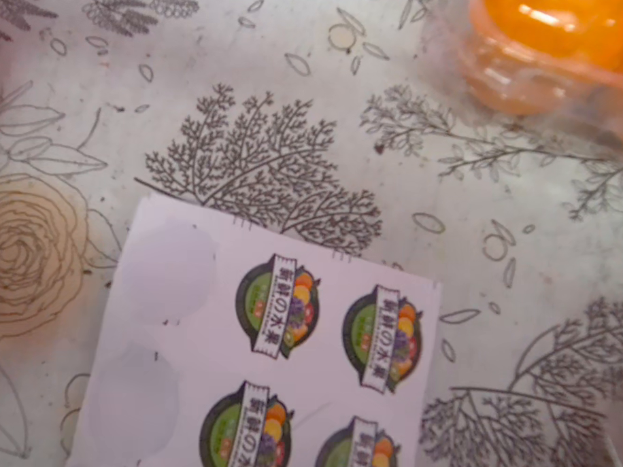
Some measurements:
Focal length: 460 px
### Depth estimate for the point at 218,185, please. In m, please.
0.115 m

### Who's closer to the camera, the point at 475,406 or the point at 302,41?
the point at 475,406

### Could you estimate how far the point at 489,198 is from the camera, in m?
0.127 m

